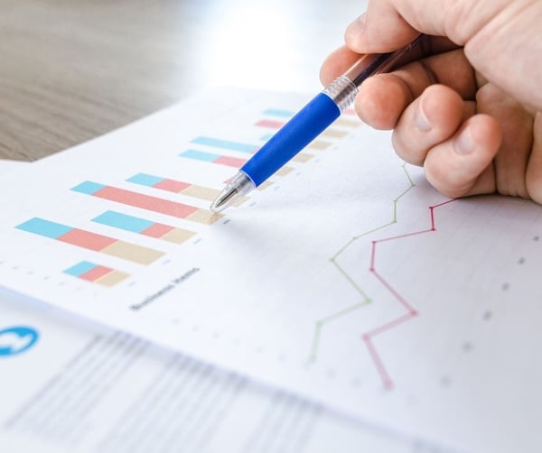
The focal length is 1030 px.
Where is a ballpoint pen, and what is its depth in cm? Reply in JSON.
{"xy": [306, 125], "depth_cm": 30.9}
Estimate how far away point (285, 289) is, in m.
0.259
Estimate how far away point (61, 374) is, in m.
0.240
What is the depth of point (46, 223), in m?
0.298
